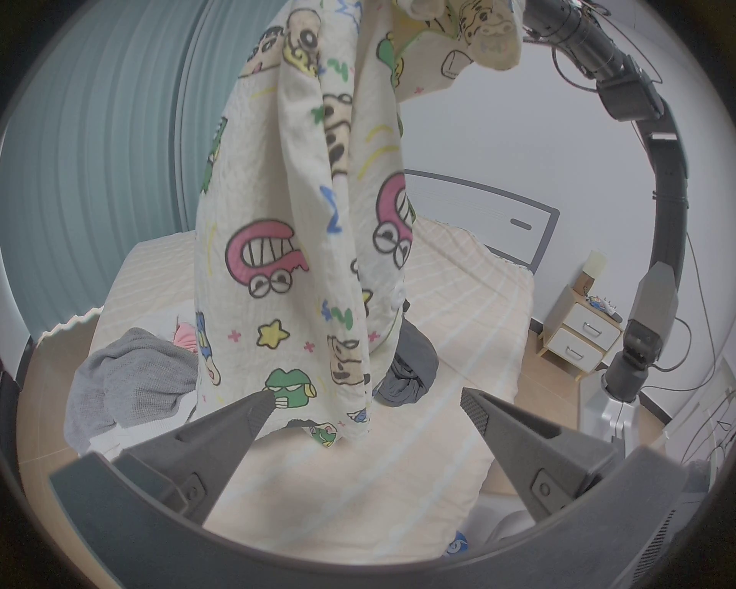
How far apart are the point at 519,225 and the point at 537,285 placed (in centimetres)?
43.6

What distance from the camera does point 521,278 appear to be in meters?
0.910

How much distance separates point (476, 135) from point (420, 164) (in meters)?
0.534

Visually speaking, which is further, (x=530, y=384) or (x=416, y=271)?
(x=530, y=384)

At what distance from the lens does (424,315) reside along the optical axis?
50.9 cm

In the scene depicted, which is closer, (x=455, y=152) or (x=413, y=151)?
(x=455, y=152)

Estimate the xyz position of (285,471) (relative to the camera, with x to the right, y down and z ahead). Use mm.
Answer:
(-101, 216, 181)

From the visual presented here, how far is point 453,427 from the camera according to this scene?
260mm

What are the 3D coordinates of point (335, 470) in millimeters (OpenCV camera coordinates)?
(-39, 217, 193)

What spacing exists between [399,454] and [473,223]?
5.087 feet

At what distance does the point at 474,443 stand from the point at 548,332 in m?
1.294

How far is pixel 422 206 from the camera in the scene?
1603mm

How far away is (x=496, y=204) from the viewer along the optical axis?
3.876ft

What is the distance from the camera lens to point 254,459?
0.598 ft

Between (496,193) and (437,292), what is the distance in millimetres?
1123

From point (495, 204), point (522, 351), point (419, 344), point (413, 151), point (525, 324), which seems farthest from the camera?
point (413, 151)

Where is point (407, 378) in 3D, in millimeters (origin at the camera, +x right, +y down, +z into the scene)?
(68, 141, 316)

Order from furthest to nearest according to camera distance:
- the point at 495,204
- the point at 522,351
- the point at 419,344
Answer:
the point at 495,204, the point at 522,351, the point at 419,344

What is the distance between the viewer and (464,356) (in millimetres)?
399

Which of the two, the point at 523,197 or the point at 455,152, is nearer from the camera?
the point at 523,197

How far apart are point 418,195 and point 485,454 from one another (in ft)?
5.875

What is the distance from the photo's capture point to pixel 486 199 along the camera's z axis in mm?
1223

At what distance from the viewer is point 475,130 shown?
1.096 m
